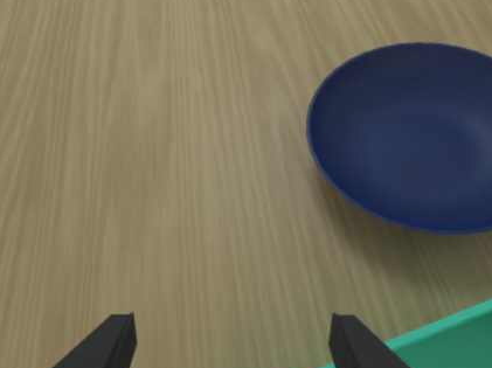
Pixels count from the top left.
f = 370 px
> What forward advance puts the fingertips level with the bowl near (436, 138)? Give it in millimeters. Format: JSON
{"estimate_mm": 222}
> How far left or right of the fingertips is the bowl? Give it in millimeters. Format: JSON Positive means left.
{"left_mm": -175}
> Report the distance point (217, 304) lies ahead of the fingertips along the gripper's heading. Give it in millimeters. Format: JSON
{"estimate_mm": 138}
